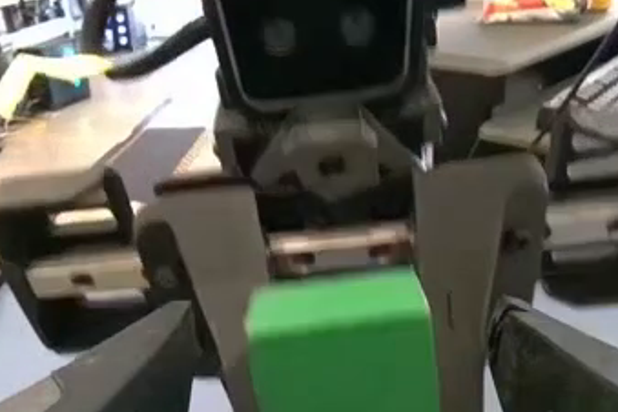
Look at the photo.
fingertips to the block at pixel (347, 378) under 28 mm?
Yep
